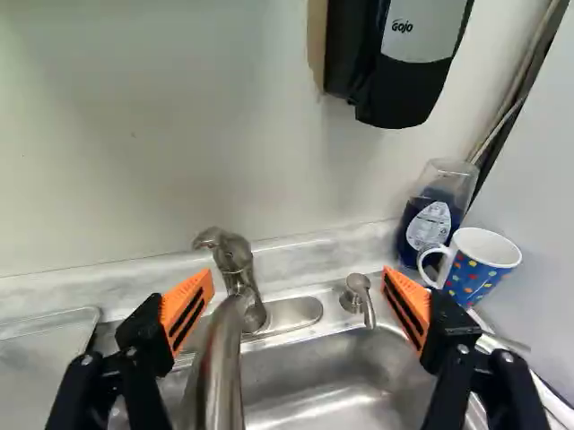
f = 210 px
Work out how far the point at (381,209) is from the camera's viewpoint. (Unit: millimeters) ~435 millimeters
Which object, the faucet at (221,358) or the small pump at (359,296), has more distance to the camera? the small pump
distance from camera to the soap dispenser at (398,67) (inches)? ~7.8 inches
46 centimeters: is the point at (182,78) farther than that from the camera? nope
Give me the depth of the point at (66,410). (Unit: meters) ~0.078 meters
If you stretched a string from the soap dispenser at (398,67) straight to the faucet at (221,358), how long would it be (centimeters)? ~28.8 centimeters
